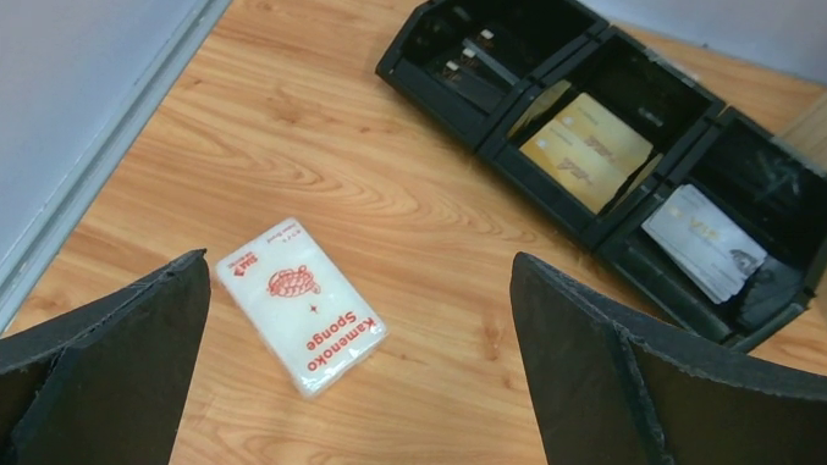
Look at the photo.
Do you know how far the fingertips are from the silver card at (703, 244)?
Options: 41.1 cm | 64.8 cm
41.1 cm
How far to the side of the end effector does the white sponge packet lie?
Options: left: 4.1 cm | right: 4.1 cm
left: 4.1 cm
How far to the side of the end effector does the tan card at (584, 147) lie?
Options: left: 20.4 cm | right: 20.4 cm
right: 20.4 cm
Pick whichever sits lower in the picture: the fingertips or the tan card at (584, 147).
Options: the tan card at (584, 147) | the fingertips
the fingertips
